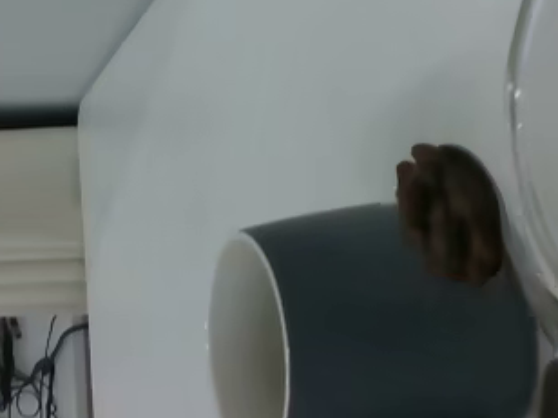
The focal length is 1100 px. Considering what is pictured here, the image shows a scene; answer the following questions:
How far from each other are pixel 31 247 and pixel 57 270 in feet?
0.120

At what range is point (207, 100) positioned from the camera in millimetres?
648

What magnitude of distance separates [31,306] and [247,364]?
2.140ft

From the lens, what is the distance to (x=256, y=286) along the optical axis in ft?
1.242

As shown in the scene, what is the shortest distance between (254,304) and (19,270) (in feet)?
2.096

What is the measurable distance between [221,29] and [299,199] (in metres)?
0.140

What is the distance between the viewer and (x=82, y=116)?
3.168ft

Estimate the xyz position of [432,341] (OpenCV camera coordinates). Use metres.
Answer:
(0.046, 0.040, 0.339)

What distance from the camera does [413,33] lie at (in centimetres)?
42.3

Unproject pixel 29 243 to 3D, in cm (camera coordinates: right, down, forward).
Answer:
(-22.0, 3.1, 96.8)

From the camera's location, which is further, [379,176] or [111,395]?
[111,395]

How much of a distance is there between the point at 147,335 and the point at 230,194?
208 millimetres

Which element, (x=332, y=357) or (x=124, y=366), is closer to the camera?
(x=332, y=357)

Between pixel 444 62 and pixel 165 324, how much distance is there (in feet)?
1.291

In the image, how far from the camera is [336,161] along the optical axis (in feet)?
1.608

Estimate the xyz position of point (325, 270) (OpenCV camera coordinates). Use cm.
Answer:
(1.4, 1.9, 33.8)

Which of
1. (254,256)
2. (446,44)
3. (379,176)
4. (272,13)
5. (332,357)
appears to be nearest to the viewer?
(332,357)

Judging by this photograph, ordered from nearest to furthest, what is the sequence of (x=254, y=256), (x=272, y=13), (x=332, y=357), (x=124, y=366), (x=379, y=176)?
(x=332, y=357) < (x=254, y=256) < (x=379, y=176) < (x=272, y=13) < (x=124, y=366)

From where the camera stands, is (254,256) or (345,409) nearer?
(345,409)

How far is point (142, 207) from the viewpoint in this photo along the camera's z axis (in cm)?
79.0

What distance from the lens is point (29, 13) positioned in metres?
0.757

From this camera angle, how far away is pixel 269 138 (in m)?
0.561

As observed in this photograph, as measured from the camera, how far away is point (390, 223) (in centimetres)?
35.9
